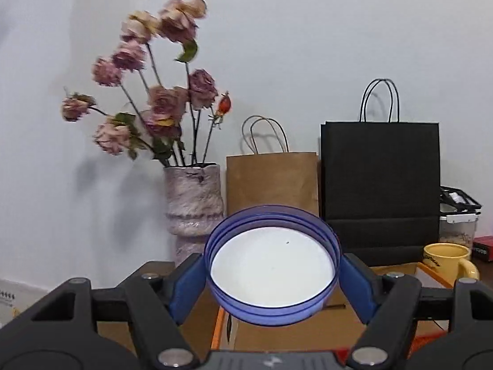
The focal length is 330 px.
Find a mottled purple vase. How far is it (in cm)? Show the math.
Location: (195, 204)
Endpoints: (166, 216), (223, 212)
Size in the image = sqrt((223 - 166)**2 + (216 - 212)**2) = 57 px
Real size ~ 12.5 cm
Depth = focal length * real size / size in the image = 330 * 12.5 / 57 = 72.4 cm
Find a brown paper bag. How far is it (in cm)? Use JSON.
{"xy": [284, 178], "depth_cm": 72.4}
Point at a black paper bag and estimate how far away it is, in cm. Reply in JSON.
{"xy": [380, 180], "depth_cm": 66.1}
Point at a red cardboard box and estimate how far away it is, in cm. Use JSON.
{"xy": [491, 248], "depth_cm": 65.9}
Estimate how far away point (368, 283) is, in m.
0.11
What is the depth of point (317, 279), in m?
0.15
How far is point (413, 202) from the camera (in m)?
0.66
